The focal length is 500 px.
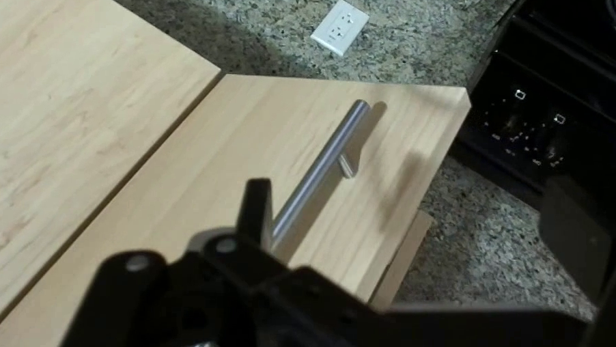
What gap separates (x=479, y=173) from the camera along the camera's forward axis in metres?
0.836

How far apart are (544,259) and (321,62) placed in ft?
1.654

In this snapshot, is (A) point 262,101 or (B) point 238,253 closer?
(B) point 238,253

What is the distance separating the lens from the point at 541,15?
0.861 m

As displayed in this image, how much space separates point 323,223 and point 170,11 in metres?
0.696

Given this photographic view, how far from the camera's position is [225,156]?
0.407 metres

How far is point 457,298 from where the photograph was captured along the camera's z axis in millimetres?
768

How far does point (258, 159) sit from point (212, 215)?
0.180 feet

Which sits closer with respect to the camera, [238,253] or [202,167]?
[238,253]

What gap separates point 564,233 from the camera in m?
0.146

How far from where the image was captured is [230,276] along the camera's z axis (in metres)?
0.105

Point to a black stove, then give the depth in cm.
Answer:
(614, 74), 86.6 cm

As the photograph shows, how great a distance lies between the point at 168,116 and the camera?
1.538ft

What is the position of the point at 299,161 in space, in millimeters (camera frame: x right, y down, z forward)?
(-6, -9, 362)

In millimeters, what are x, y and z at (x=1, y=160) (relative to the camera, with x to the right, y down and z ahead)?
(-256, -11, 423)

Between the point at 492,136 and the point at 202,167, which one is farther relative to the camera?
the point at 492,136

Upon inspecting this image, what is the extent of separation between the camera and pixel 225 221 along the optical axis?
357mm
